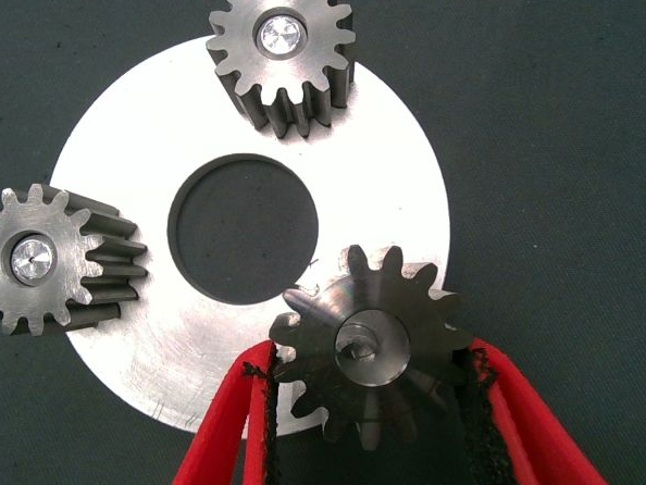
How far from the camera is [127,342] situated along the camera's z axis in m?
0.142

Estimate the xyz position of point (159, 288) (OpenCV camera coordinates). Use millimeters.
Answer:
(-56, 16, 143)

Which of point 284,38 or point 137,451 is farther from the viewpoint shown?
point 137,451

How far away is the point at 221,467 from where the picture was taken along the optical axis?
0.071m

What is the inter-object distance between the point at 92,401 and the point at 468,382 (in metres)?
0.131

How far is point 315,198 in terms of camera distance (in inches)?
5.63

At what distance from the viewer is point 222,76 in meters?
0.120

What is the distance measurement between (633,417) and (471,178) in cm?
9.9

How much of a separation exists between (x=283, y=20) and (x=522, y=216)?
103mm

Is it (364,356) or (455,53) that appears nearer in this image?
(364,356)

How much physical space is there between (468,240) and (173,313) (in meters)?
0.105

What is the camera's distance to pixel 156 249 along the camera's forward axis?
0.144 metres

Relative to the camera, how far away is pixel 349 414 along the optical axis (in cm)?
8.4

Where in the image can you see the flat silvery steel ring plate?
(139,347)

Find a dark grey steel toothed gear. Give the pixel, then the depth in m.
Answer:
(369, 347), 0.087 m

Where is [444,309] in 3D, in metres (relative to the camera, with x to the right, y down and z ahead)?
(0.025, 0.014, 0.086)

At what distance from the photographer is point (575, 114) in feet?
0.491

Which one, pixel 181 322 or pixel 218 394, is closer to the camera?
pixel 218 394

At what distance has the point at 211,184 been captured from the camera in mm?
153
